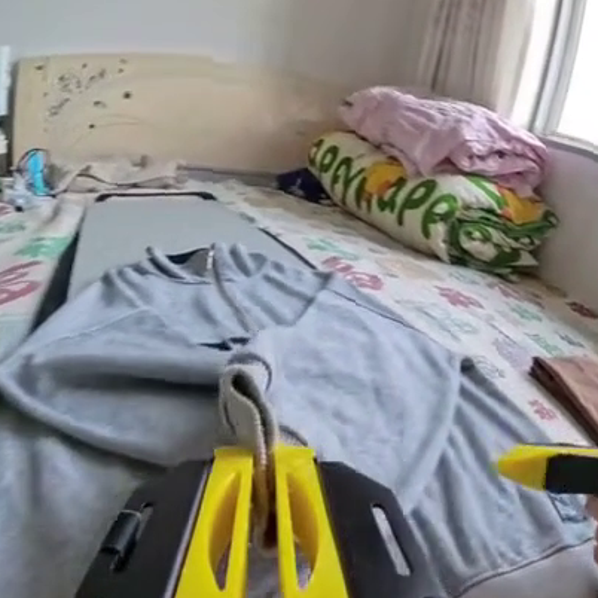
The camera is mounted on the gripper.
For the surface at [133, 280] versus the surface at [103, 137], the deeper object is the surface at [103, 137].
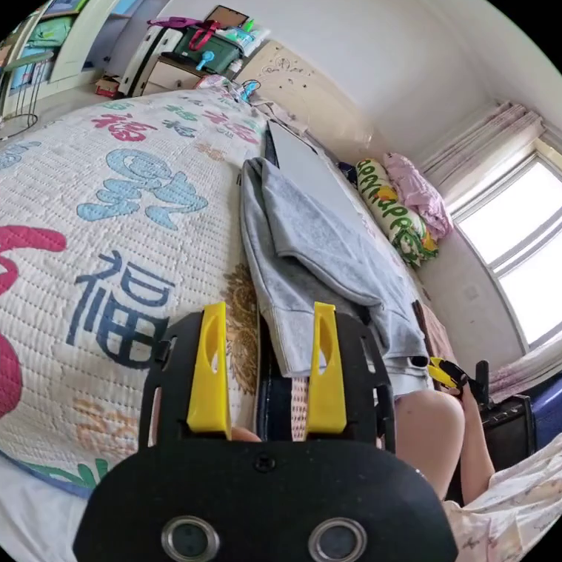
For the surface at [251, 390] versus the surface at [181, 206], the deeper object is the surface at [181, 206].
